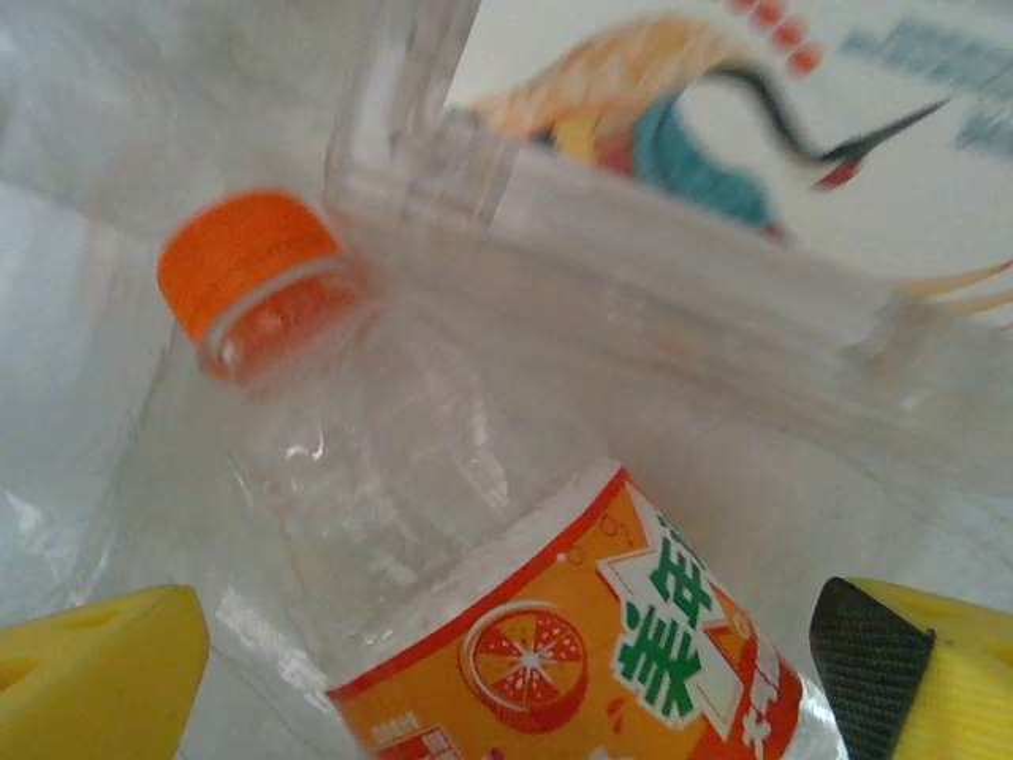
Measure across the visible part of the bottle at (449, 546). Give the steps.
True size ≈ 7.5 cm
Edge pixels: (318, 659), (590, 426)
Size in pixels = sqrt((590 - 318)^2 + (659 - 426)^2) = 358 px
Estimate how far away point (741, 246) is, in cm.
12.2
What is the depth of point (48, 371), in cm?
13.6
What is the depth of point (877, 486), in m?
0.120
